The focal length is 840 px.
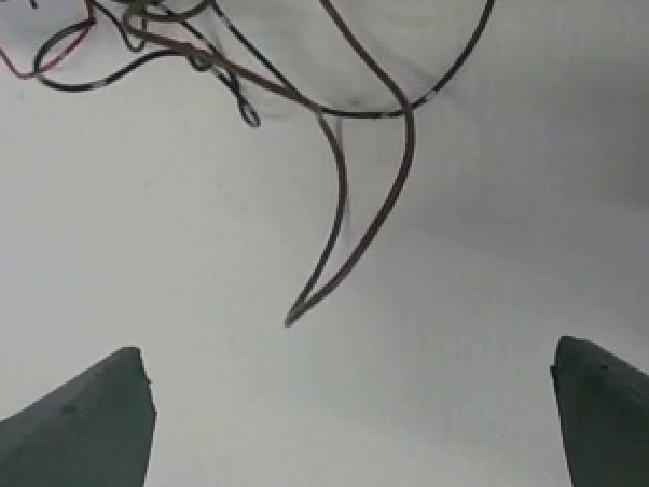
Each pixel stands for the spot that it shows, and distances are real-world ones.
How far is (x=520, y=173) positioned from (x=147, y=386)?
9.1cm

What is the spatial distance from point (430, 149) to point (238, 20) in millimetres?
63

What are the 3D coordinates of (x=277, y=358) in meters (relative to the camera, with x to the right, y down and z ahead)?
(-0.013, 0.032, 0.236)

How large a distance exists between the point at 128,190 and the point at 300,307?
69 millimetres

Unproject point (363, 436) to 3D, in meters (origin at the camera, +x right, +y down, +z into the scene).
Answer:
(0.010, 0.052, 0.224)

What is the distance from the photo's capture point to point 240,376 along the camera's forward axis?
0.806 ft

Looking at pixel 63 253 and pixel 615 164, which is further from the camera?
pixel 63 253

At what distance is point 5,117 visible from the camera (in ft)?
0.927

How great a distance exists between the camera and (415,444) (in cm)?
21.5

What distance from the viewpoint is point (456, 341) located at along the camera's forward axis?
20.1 centimetres

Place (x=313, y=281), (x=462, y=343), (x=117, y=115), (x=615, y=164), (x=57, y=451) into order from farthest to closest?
(x=117, y=115) → (x=313, y=281) → (x=462, y=343) → (x=615, y=164) → (x=57, y=451)

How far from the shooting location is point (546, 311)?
186 millimetres

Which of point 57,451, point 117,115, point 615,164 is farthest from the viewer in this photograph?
point 117,115

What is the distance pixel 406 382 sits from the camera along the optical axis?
21.2 centimetres

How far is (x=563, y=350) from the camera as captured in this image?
0.168 meters

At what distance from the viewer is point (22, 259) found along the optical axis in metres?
0.294

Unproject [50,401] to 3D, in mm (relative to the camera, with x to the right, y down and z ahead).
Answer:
(-38, 22, 117)

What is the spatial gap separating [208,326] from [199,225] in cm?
3.0

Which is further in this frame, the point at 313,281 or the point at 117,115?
the point at 117,115

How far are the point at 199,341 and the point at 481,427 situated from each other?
3.62 inches

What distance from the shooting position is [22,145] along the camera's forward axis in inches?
11.05

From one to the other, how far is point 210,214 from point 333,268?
0.141 ft

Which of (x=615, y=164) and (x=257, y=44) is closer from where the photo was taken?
(x=615, y=164)
